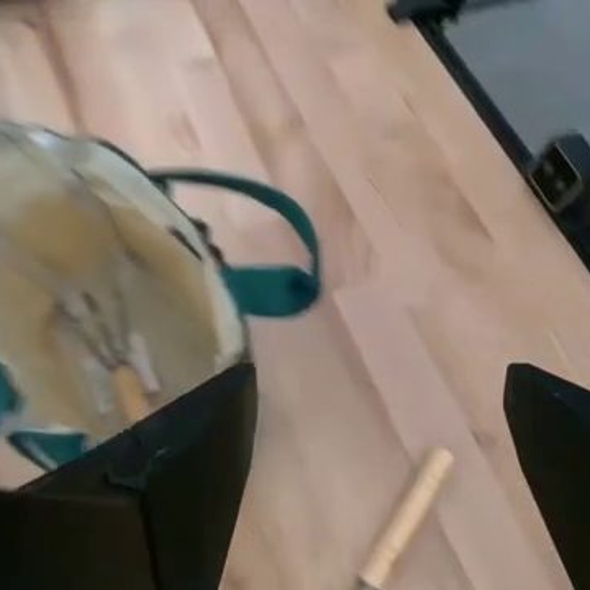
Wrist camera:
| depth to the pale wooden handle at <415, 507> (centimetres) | 32.4 |
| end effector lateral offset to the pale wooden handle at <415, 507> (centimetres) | 3.7 right |
